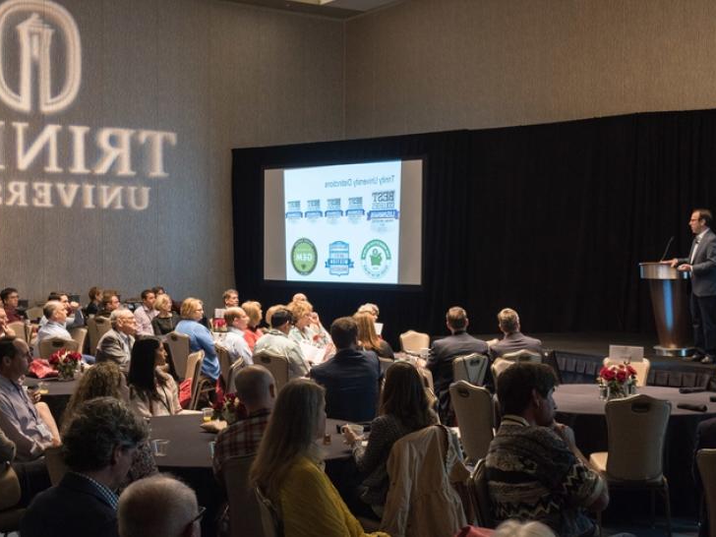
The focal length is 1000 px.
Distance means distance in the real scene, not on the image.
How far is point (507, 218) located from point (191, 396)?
277 inches

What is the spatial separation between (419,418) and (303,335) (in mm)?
5191

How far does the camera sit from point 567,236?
13.1 m

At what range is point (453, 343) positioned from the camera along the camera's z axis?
811 centimetres

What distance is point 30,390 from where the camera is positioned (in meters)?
6.48

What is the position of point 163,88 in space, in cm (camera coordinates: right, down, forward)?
(-307, -285, 1576)

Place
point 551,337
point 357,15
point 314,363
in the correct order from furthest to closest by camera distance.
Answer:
point 357,15
point 551,337
point 314,363

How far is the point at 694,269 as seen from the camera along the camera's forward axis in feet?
29.5

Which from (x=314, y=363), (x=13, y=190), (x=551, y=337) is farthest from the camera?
(x=13, y=190)

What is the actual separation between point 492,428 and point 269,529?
2.93 metres

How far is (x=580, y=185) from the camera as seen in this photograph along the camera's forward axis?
1286 cm

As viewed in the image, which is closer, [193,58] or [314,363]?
[314,363]

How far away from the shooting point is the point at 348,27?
1774 cm

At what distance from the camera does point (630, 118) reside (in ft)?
40.2

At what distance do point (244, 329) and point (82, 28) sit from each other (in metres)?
7.90

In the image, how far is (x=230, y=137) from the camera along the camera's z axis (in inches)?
652

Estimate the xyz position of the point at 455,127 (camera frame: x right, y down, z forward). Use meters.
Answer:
(1.50, -2.16, 15.46)

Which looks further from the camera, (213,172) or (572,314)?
(213,172)

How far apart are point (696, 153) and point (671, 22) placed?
1800mm

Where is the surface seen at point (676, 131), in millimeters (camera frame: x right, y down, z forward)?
(3703, -1598, 11830)

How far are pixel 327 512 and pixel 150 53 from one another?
44.1 ft

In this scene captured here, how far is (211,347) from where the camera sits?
899 cm

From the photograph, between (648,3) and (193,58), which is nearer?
(648,3)
